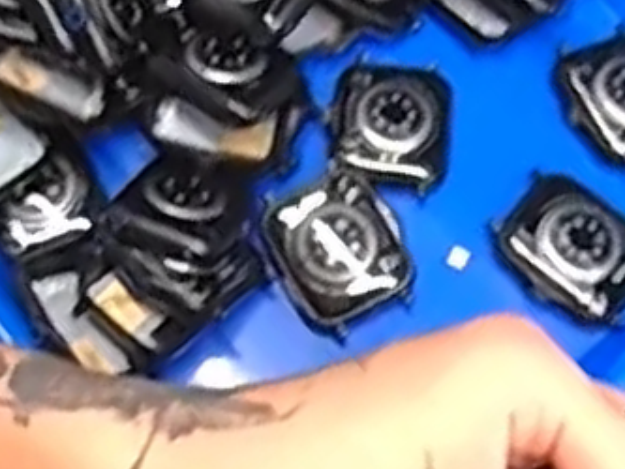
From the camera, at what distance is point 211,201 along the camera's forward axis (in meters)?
0.37

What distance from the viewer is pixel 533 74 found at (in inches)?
16.01

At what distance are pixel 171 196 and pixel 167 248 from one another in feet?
0.06

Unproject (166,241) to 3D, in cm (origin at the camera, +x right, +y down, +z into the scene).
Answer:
(-4.2, 0.2, 35.6)

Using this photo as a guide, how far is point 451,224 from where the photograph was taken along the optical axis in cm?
38.7

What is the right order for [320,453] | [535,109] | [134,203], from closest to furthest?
1. [320,453]
2. [134,203]
3. [535,109]

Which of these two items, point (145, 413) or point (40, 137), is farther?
point (40, 137)

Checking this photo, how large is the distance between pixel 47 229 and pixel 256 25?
89mm

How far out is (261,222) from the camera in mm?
373

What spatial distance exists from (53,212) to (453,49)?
14.0 centimetres

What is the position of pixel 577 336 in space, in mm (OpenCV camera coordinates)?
(79, 30, 377)

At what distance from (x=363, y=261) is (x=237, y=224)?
1.52 inches

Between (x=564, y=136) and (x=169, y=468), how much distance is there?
0.19 m

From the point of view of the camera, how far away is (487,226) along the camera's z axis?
0.39 m

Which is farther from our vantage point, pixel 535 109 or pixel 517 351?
pixel 535 109

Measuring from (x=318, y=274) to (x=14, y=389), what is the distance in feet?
0.37

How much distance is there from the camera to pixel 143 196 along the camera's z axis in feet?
1.21

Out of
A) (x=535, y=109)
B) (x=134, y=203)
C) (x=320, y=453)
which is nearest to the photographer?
(x=320, y=453)

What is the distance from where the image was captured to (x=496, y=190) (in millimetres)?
389

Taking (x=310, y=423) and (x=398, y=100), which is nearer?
(x=310, y=423)

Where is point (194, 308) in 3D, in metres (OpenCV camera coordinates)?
(-0.034, 0.021, 0.354)

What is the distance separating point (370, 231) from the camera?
370mm

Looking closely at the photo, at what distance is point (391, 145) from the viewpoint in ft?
1.27
